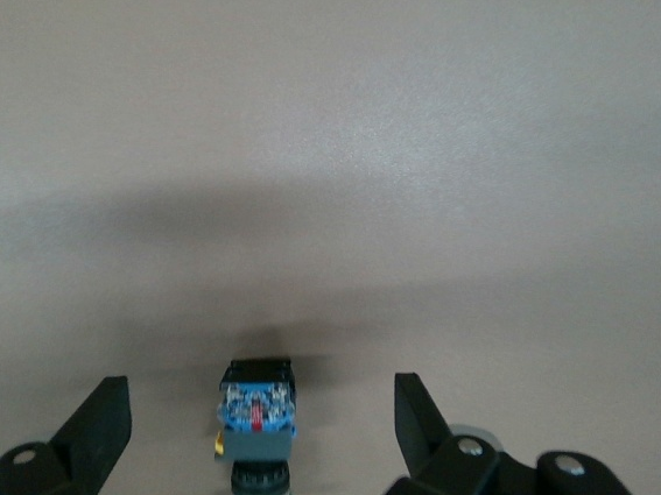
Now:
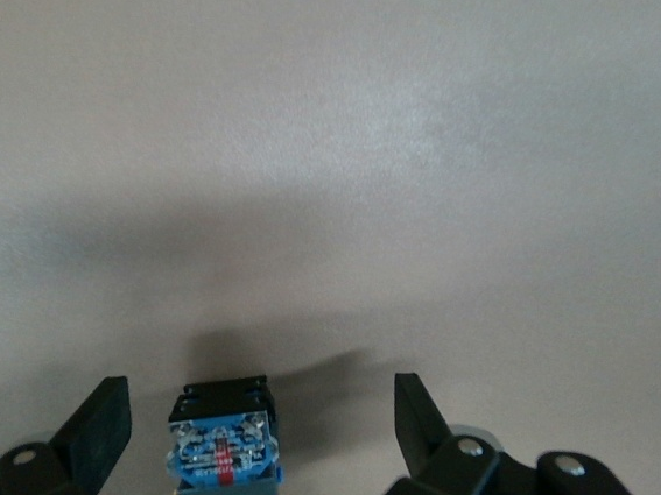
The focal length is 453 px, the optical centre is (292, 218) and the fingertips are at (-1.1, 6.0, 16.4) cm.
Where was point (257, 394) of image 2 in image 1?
[283, 372]
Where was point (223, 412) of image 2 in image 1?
[259, 380]
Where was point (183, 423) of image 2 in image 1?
[231, 384]
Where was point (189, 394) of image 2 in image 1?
[234, 367]
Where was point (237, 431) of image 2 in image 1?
[267, 395]
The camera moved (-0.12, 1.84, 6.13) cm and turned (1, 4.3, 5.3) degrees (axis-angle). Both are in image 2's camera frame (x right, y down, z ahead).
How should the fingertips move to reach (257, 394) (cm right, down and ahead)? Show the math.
In image 1: (283, 372)
Lens distortion: small
Without the rotation = (283, 372) rotated by (-1, -4.3, -5.3) degrees = (264, 383)
Disparity in y = 383 - 394 = -11 px
Pixels from centre = 383 - 218 = 165 px
Depth = (focal length · move down - pixels from centre · move ahead) / disparity = (453 · 1.84 - 165 · 6.13) / (-11) = (833.52 - 1011.45) / (-11) = -177.93 / (-11) = 16.2 cm
Right of the camera = (x - centre x) · depth / focal length = (257 - 292) · 16.2 / 453 = -1.3 cm
Down from the camera = (y - centre y) · depth / focal length = (394 - 218) · 16.2 / 453 = 6.3 cm
Offset = (right, down, depth) - fingertips = (-1.3, 6.3, 16.2) - (-1.1, 6.0, 16.4) = (-0.2, 0.3, -0.2) cm
Would closing now pinch that exact spot? yes
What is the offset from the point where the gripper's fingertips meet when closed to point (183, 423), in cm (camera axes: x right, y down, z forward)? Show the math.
In image 1: (231, 384)
Lens distortion: small
Without the rotation = (231, 384) rotated by (-1, -4.3, -5.3) degrees = (212, 402)
Disparity in x = 212 - 183 = 29 px
Pixels from centre = 212 - 292 = -80 px
Depth = (focal length · move right - pixels from centre · move ahead) / disparity = (453 · (-0.12) - (-80) · 6.13) / 29 = (-54.36 - (-490.4)) / 29 = 436.04 / 29 = 15.0 cm
Right of the camera = (x - centre x) · depth / focal length = (183 - 292) · 15.0 / 453 = -3.6 cm
Down from the camera = (y - centre y) · depth / focal length = (423 - 218) · 15.0 / 453 = 6.8 cm
Offset = (right, down, depth) - fingertips = (-3.6, 6.8, 15.0) - (-1.1, 6.0, 16.4) = (-2.5, 0.8, -1.4) cm
Would closing now pinch that exact spot? maybe
